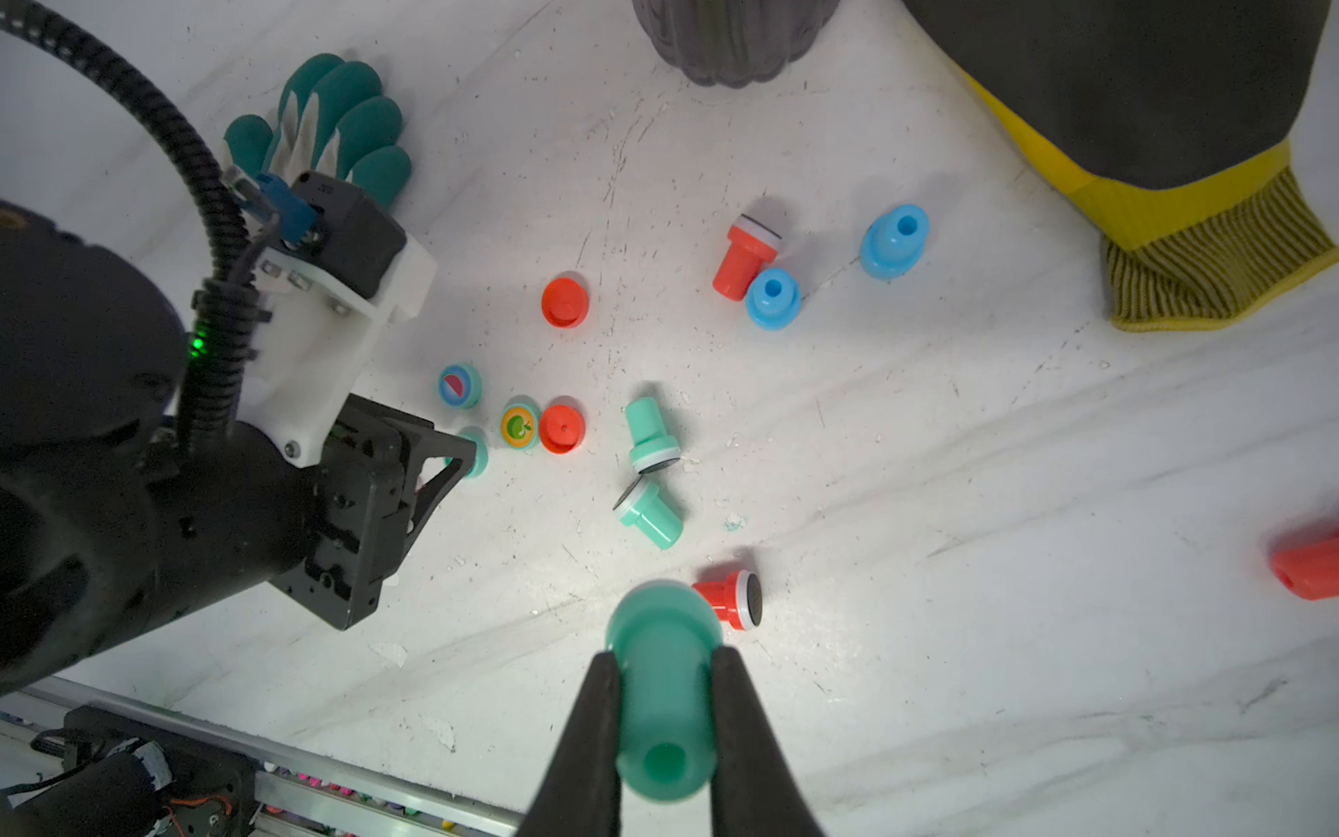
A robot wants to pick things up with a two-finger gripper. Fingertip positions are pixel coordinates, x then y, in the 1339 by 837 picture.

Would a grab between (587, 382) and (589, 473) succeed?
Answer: No

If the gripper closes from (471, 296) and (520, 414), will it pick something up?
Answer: No

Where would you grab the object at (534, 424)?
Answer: [[520, 366], [566, 491]]

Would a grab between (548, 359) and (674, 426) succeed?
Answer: No

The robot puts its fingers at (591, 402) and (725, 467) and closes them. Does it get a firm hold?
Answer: Yes

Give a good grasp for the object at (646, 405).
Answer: [[619, 443], [695, 418]]

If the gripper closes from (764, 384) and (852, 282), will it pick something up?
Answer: No

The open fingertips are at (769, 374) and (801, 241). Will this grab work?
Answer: Yes

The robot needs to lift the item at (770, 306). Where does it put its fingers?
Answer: [[727, 315], [822, 301]]

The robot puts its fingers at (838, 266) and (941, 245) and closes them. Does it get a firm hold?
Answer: Yes

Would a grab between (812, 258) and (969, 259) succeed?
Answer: Yes

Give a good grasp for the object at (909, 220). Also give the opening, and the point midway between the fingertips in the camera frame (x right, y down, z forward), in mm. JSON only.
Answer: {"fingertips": [[845, 222], [930, 282]], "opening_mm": 48, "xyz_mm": [107, -69, 222]}

